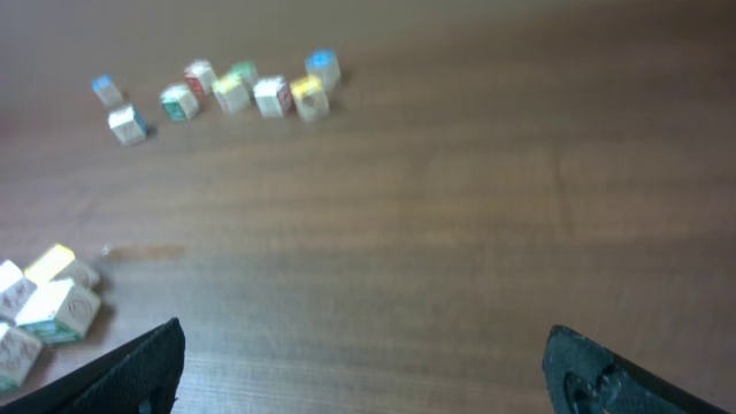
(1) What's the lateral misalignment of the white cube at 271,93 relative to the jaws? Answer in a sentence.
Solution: It's 10.8 cm left.
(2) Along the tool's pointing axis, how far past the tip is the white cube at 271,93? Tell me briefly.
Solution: Close to 36.5 cm.
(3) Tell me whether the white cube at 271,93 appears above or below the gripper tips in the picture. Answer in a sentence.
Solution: The white cube at 271,93 appears above the gripper tips in the picture.
